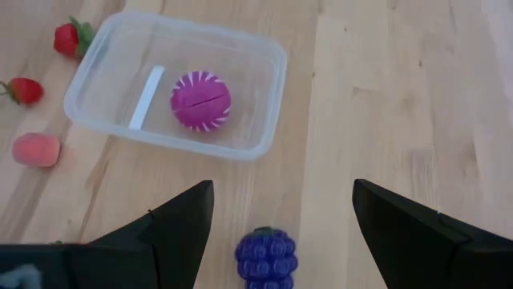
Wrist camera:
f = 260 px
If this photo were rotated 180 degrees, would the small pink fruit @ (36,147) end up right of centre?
yes
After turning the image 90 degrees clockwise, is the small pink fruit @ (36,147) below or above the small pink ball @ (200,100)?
above
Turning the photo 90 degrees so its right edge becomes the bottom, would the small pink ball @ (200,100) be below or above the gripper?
above
